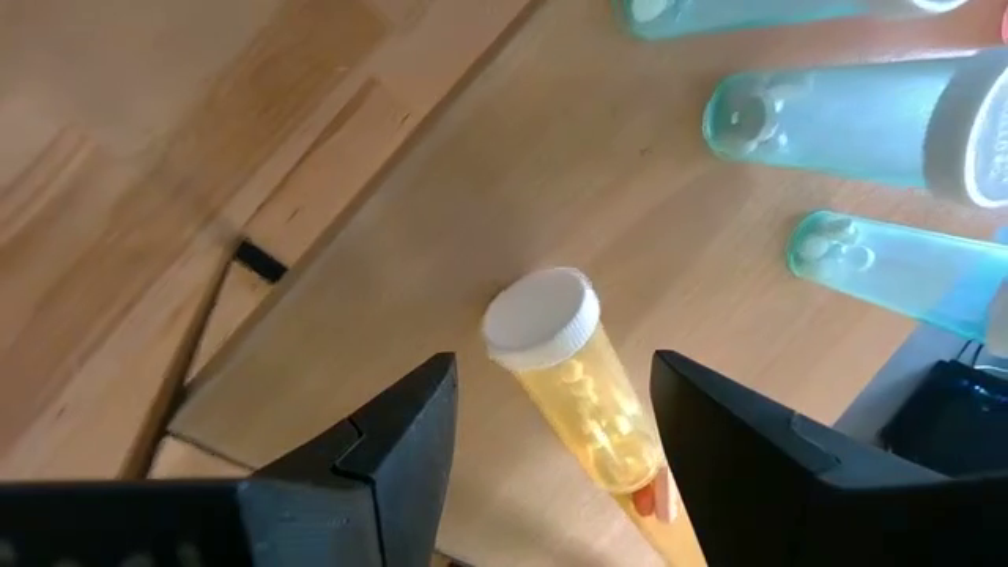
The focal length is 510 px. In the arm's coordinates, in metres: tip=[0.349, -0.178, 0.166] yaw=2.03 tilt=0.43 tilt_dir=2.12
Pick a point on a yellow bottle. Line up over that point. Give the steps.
Yellow bottle: at (581, 383)
Spot straight below the gripper: (563, 370)
Offset right in the picture ≈ 0.004 m
Offset up in the picture ≈ -0.003 m
Picture right, in the arm's axes = (cos(yaw), sin(yaw)) = (cos(2.03), sin(2.03)) = (-0.443, 0.896)
Picture up, in the arm's axes = (-sin(yaw), cos(yaw)) = (-0.896, -0.443)
Move = offset right × picture right + offset up × picture up = 0.004 × (-0.443, 0.896) + (-0.003) × (-0.896, -0.443) = (0.001, 0.005) m
New position = tip + move = (0.349, -0.178) + (0.001, 0.005) = (0.350, -0.173) m
Distance to move = √(0.001² + 0.005²) = 0.005 m
Lined up to begin with (within 0.02 m)? 0.005 < 0.02, so yes
